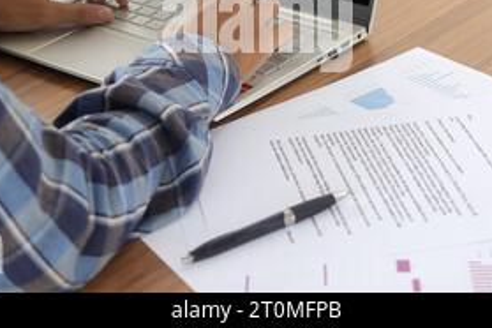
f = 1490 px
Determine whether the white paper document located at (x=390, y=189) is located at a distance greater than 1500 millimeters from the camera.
No
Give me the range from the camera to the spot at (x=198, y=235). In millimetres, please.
About 965 millimeters
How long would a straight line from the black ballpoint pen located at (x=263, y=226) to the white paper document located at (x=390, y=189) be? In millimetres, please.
About 95 millimeters
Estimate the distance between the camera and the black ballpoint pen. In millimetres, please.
About 961 millimeters
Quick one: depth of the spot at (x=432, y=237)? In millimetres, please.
About 953 millimeters
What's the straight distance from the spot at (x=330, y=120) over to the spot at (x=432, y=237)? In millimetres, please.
About 153 millimeters
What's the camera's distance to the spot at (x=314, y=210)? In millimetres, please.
About 976 millimeters
